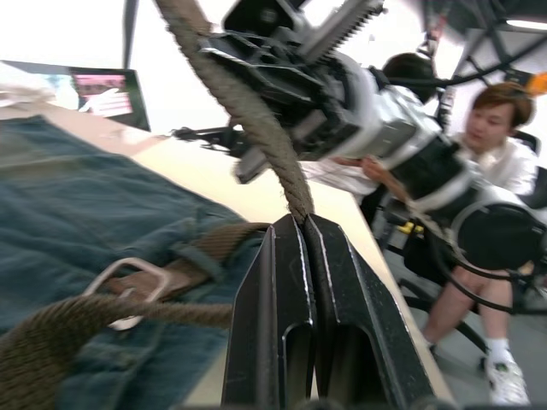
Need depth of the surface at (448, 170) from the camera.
approximately 27.1 centimeters
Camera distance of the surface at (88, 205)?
approximately 33.6 centimeters
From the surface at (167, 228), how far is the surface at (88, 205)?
approximately 9.2 centimeters
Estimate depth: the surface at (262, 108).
approximately 9.8 centimeters
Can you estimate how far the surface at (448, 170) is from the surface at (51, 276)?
approximately 30.7 centimeters
